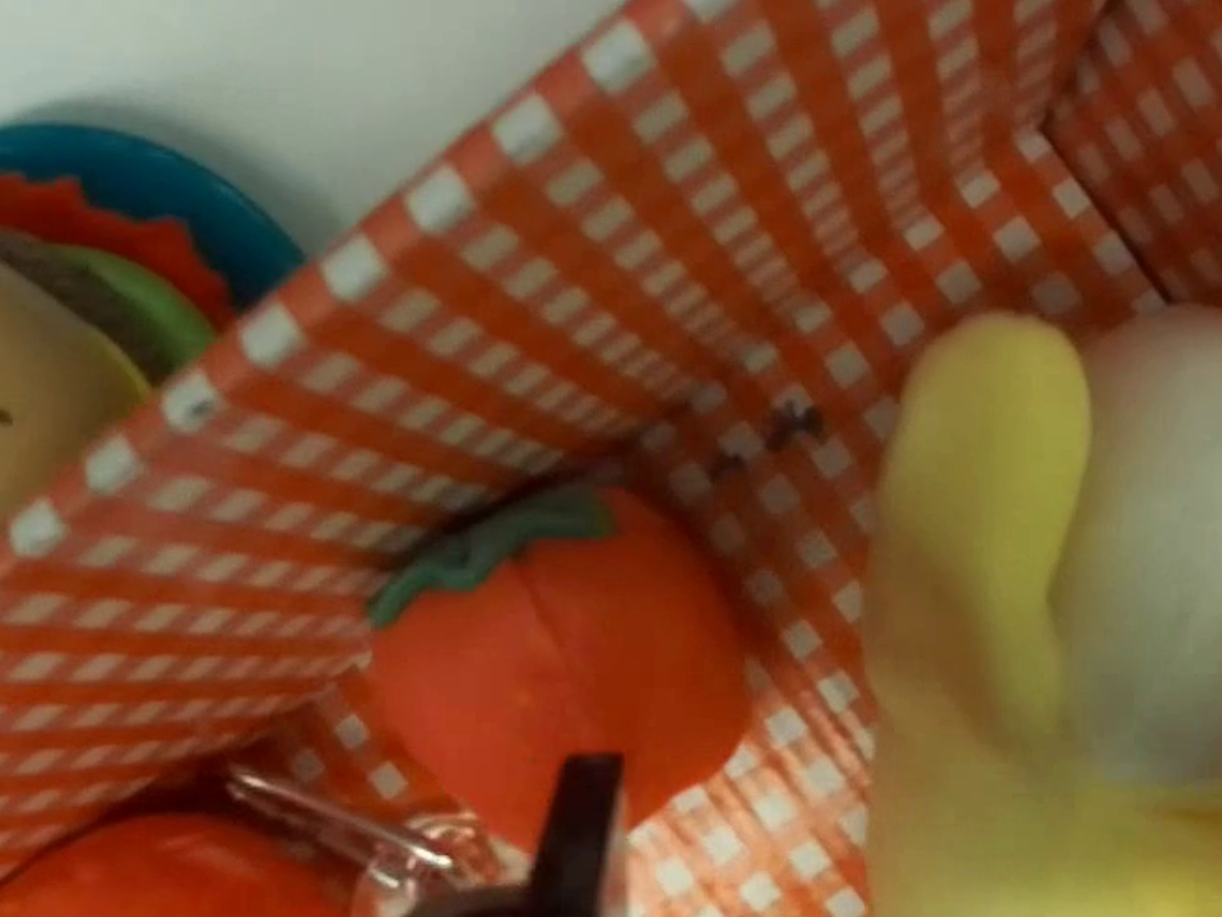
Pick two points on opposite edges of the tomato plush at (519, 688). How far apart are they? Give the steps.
Actual span: about 5.0 cm
Endpoints: (405, 746), (721, 588)
Apparent span = sqrt((721 - 405)^2 + (746 - 588)^2) = 353 px
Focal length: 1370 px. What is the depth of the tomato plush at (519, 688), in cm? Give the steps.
Depth = focal length * actual span / apparent span = 1370 * 5.0 / 353 = 19.4 cm
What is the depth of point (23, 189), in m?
0.202
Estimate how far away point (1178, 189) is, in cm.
18.3
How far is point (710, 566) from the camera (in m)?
0.225
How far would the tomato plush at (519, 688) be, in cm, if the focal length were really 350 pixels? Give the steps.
Depth = focal length * actual span / apparent span = 350 * 5.0 / 353 = 5.0 cm
